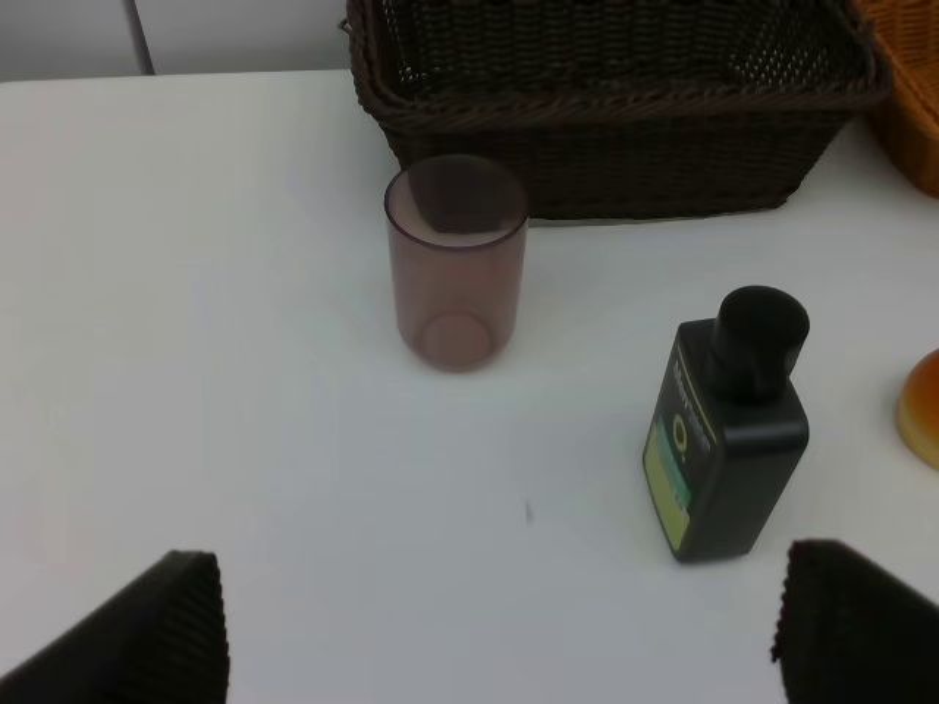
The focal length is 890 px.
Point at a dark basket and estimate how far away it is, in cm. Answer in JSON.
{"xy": [627, 109], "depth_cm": 46.2}
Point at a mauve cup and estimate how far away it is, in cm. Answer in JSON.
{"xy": [458, 209], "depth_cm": 43.8}
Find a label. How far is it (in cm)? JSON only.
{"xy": [682, 440], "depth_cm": 37.3}
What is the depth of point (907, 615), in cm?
9.6
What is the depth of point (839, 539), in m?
0.418
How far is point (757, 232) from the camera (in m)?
0.551
